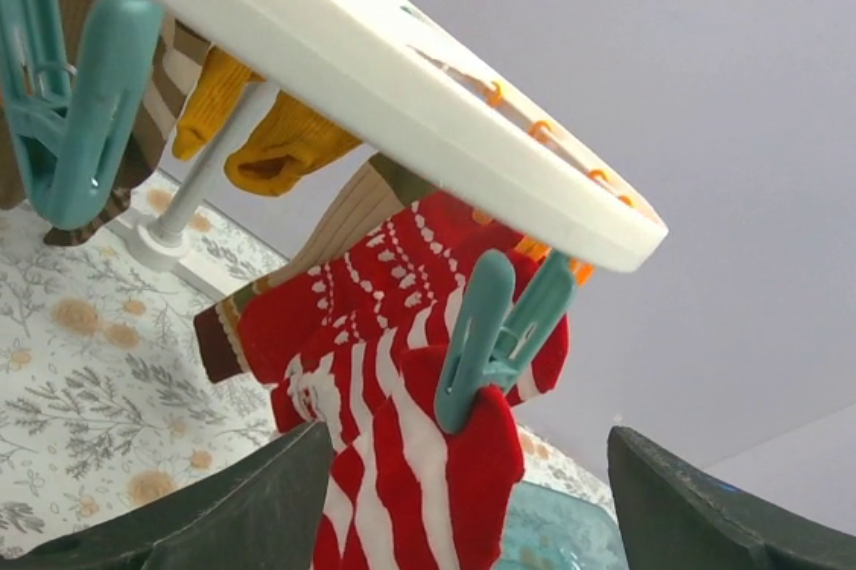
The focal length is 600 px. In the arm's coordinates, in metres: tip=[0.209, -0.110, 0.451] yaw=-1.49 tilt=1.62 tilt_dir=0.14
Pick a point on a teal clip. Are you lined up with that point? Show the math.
Teal clip: at (70, 123)
Going straight down, the gripper lands: below the image
Error right in the image: about -0.106 m
Error up in the image: about 0.031 m
Image right, in the arm's axes = (cos(yaw), sin(yaw)) = (cos(-1.49), sin(-1.49)) = (0.081, -0.997)
Image up, in the arm's axes = (-sin(yaw), cos(yaw)) = (0.997, 0.081)
Move = error right * image right + error up * image up = -0.106 * (0.081, -0.997) + 0.031 * (0.997, 0.081) = (0.022, 0.108) m
New position = tip + move = (0.209, -0.110) + (0.022, 0.108) = (0.231, -0.002) m
Distance to move = sqrt(0.022^2 + 0.108^2) = 0.110 m
Lined up (within 0.02 m)? 0.110 >= 0.02, so no
